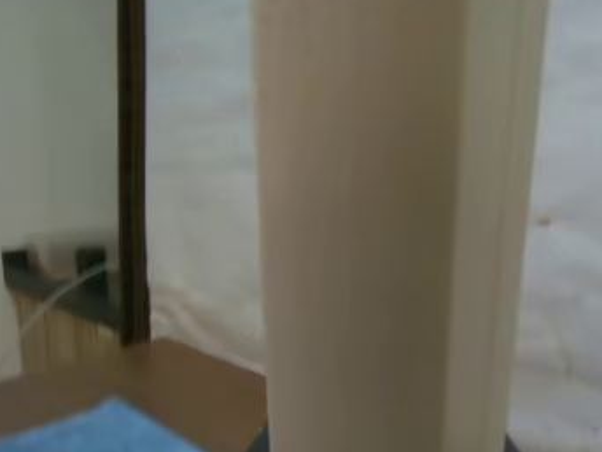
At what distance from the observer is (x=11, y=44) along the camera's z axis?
1.716 meters

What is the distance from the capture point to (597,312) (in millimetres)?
483

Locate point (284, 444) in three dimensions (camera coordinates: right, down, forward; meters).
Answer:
(-0.002, 0.023, 0.060)

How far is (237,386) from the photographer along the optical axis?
0.799 metres

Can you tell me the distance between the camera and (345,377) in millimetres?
55

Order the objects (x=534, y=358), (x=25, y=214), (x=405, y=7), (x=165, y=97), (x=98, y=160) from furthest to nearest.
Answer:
(x=98, y=160) > (x=25, y=214) > (x=165, y=97) > (x=534, y=358) > (x=405, y=7)

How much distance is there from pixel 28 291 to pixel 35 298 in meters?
0.062

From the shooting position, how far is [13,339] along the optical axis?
5.798ft

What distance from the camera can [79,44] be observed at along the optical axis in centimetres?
184.1

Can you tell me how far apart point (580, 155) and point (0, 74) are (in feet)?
5.438

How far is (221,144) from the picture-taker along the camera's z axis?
0.887 m

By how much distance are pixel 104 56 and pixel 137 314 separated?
111.5 cm

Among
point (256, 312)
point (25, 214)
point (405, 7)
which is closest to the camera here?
point (405, 7)

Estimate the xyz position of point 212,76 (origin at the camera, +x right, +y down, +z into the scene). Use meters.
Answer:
(-0.130, -0.227, 0.900)

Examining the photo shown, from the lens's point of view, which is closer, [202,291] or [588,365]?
[588,365]

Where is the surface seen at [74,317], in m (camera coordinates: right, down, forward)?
(-0.516, 0.213, 1.392)

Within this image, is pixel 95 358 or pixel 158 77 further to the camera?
pixel 158 77

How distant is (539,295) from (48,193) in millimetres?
1622

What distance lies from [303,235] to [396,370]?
0.015 metres

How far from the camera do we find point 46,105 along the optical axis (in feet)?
5.876

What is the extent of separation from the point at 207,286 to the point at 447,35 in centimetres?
90.3

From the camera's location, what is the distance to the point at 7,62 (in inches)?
67.61

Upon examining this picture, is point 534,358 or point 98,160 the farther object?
point 98,160
